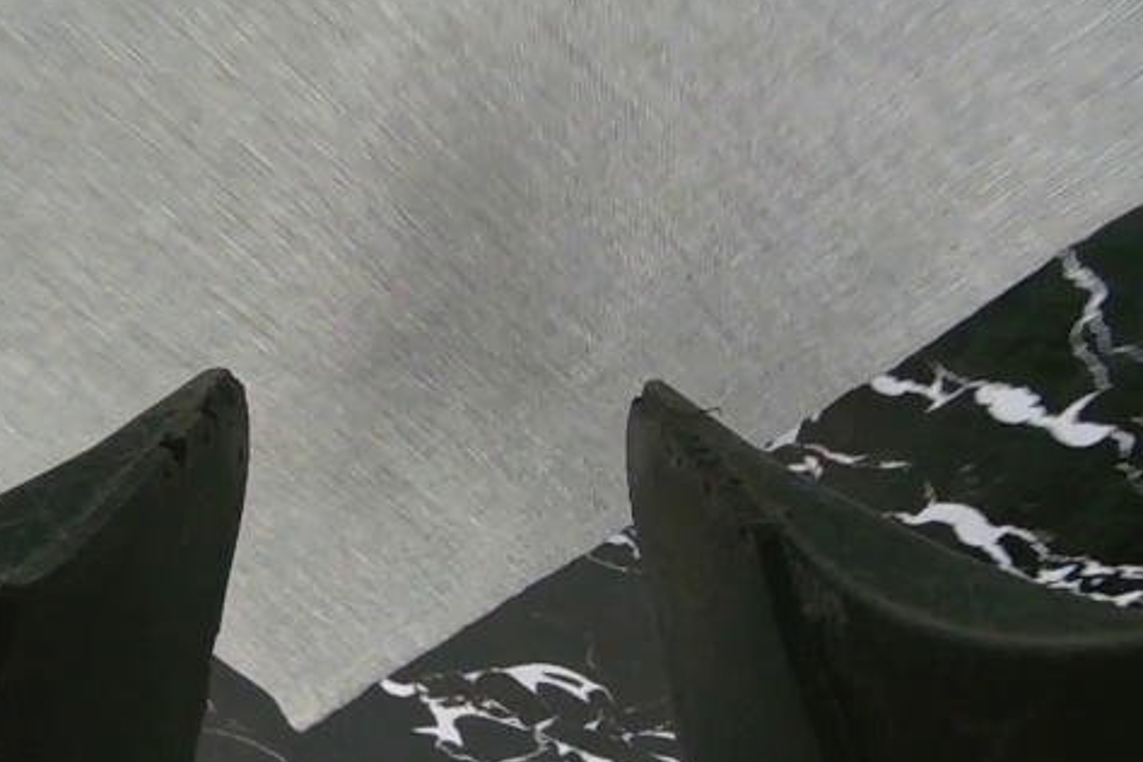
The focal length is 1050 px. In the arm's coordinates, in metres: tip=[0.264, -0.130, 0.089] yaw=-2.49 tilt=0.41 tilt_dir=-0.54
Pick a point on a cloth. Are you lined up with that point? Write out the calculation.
Cloth: pixel (456, 51)
Spot straight below the gripper: (499, 169)
Error right in the image ≈ -0.009 m
Error up in the image ≈ 0.024 m
Image right, in the arm's axes = (cos(yaw), sin(yaw)) = (cos(-2.49), sin(-2.49)) = (-0.795, -0.606)
Image up, in the arm's axes = (-sin(yaw), cos(yaw)) = (0.606, -0.795)
Move = error right × image right + error up × image up = -0.009 × (-0.795, -0.606) + 0.024 × (0.606, -0.795) = (0.022, -0.014) m
Target = tip + move = (0.264, -0.130) + (0.022, -0.014) = (0.286, -0.144) m
Length of the move = √(0.022² + (-0.014)²) = 0.026 m
Lined up (within 0.02 m)? 0.026 ≥ 0.02, so no
